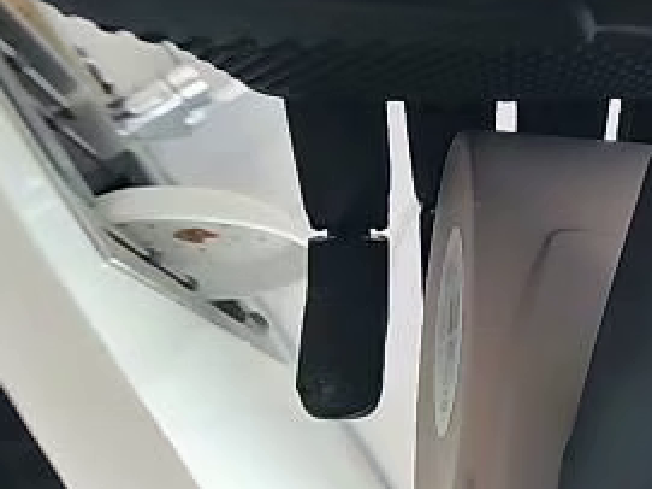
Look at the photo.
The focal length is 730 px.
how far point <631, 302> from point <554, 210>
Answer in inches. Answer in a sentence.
The vector from point <631, 302> to point <554, 210> has a length of 1.4 inches.
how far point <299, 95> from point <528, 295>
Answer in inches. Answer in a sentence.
The vector from point <299, 95> to point <528, 295> has a length of 1.6 inches.
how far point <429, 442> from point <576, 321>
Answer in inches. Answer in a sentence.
The vector from point <429, 442> to point <576, 321> has a length of 1.4 inches.
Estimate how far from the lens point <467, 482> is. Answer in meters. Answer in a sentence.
Point <467, 482> is at a depth of 0.096 meters.
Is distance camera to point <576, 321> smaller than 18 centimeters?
Yes.
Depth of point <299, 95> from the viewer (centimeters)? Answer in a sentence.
From the lens, point <299, 95> is about 10.1 centimeters away.
